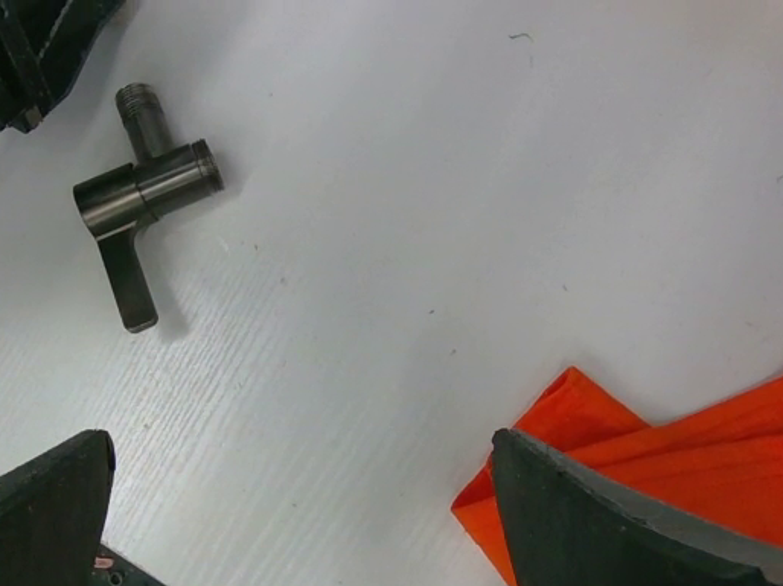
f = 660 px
> If I wanted my jaws lined up with the paler brushed-metal T-piece at pixel (140, 191), how far would I slide sideways?
Looks like 73 millimetres to the left.
> Tell me how much farther the gripper must advance to line up with the paler brushed-metal T-piece at pixel (140, 191).
Close to 166 millimetres.
